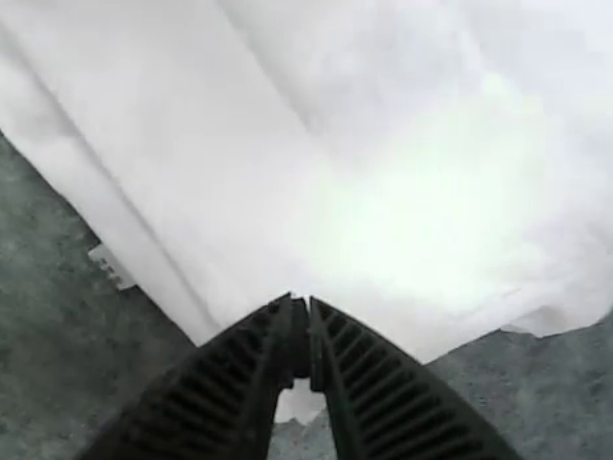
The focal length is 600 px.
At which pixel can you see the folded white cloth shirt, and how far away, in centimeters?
[432, 122], 16.5 centimeters

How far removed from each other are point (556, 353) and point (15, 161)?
0.178 m

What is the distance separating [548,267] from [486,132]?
0.042 m

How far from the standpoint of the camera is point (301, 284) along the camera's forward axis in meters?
0.173

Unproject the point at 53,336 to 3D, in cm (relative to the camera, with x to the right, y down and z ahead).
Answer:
(-7.9, 3.3, 19.4)

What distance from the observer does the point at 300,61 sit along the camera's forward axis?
0.537 ft

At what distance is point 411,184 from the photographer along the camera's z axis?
0.555ft

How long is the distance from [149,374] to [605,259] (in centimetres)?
14.3

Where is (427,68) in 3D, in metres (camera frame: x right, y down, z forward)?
(0.033, -0.044, 0.161)

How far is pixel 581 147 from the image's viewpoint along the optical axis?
161 mm

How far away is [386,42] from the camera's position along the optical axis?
160 millimetres

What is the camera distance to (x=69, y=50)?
0.165 metres

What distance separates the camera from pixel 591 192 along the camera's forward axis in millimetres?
161

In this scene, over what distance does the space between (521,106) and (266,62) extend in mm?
71

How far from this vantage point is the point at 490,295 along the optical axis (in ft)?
0.547
